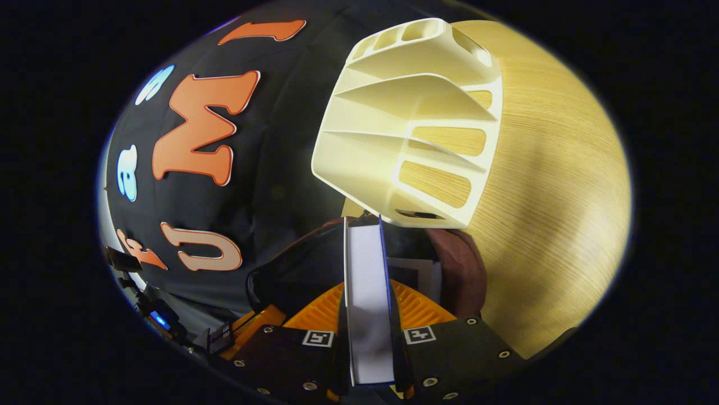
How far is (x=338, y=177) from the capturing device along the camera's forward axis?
1.016 ft

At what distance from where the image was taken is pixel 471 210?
214 mm

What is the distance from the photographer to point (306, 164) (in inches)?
20.41

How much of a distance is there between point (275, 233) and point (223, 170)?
0.298 metres

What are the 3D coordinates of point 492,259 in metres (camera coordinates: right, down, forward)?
(0.165, 0.072, 0.171)

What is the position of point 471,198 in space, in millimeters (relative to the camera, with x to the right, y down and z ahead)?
(154, -14, 215)

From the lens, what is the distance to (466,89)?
201 millimetres

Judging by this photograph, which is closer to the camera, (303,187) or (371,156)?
(371,156)

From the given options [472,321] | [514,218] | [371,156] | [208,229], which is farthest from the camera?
[208,229]

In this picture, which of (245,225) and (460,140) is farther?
(245,225)

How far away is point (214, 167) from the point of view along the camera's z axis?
14.26 inches

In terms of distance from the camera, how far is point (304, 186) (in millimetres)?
550

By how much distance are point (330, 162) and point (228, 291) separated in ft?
2.664

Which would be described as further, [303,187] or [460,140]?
[303,187]

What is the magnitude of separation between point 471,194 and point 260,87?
54.9 cm

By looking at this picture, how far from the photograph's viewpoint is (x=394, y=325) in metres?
0.076

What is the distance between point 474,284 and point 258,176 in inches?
21.80

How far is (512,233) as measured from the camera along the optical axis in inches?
6.03

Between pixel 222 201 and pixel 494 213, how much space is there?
24.42 inches

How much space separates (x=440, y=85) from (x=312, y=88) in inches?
16.30

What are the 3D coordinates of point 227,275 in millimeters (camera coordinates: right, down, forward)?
(-551, 321, 551)

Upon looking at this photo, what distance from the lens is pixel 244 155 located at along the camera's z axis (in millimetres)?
398

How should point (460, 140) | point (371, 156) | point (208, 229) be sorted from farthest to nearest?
point (208, 229) > point (371, 156) > point (460, 140)
